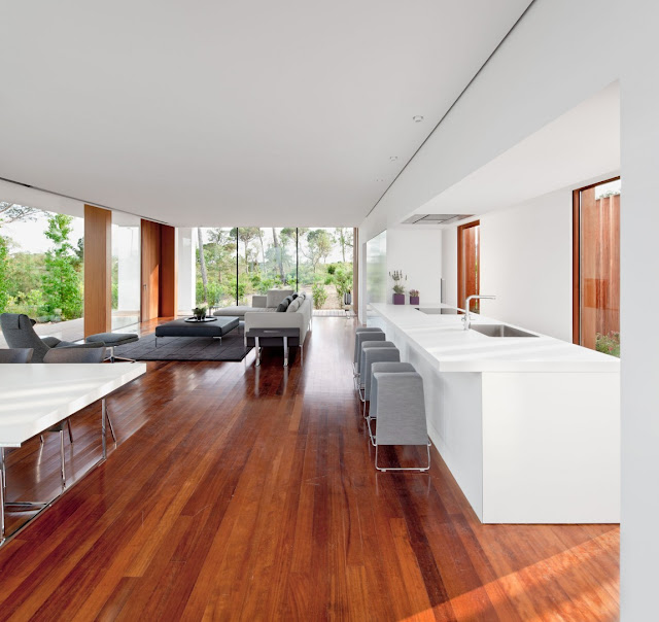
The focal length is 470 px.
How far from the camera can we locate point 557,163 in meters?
2.64

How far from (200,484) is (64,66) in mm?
2614

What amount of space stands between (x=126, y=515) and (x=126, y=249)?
412 inches

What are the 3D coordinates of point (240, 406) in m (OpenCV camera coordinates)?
(-0.89, 0.95, 4.66)

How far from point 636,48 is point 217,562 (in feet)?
8.13

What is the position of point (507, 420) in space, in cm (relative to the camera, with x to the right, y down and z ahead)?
(95, 58, 248)

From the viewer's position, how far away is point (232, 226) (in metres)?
12.0

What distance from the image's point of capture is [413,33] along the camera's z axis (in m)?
2.29

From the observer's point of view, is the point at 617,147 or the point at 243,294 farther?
the point at 243,294

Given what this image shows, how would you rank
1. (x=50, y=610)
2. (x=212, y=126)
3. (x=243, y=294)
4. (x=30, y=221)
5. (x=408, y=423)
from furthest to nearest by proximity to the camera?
(x=243, y=294) → (x=30, y=221) → (x=212, y=126) → (x=408, y=423) → (x=50, y=610)

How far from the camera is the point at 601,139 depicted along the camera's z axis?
2.22 metres

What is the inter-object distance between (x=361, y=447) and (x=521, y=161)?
2.28 metres

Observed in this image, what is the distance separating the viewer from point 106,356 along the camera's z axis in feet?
12.9

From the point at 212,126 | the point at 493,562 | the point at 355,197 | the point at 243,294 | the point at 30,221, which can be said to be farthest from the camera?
the point at 243,294

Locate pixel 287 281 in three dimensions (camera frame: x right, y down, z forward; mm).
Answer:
(-1257, -884, 14039)

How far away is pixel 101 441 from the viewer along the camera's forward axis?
372 cm

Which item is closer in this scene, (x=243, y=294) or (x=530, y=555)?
(x=530, y=555)

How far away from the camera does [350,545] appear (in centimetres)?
226

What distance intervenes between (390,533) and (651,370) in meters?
1.57

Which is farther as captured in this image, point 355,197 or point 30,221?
point 30,221

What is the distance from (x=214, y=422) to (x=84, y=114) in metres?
2.69

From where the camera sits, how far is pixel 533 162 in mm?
2613

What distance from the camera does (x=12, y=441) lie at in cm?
173
